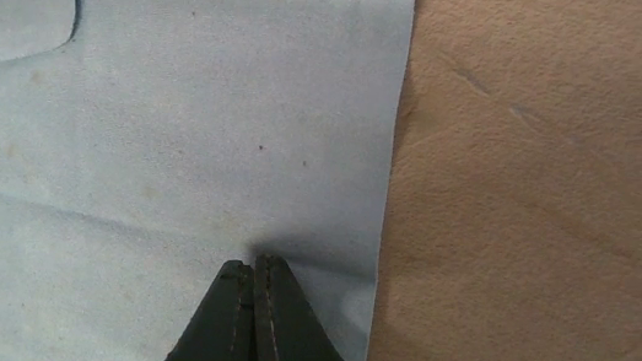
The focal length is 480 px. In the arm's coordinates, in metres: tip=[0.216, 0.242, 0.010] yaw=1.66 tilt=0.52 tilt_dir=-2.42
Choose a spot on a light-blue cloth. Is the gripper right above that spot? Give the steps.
Light-blue cloth: pixel (141, 95)
Spot straight below the gripper: (255, 287)
Error right in the image ≈ -0.026 m
Error up in the image ≈ 0.038 m
Image right, in the arm's axes = (cos(yaw), sin(yaw)) = (cos(1.66), sin(1.66)) = (-0.089, 0.996)
Image up, in the arm's axes = (-sin(yaw), cos(yaw)) = (-0.996, -0.089)
Move = error right × image right + error up × image up = -0.026 × (-0.089, 0.996) + 0.038 × (-0.996, -0.089) = (-0.036, -0.029) m
Target = tip + move = (0.216, 0.242) + (-0.036, -0.029) = (0.180, 0.213) m
Distance to move = √((-0.036)² + (-0.029)²) = 0.046 m
Lined up (within 0.02 m)? 0.046 ≥ 0.02, so no
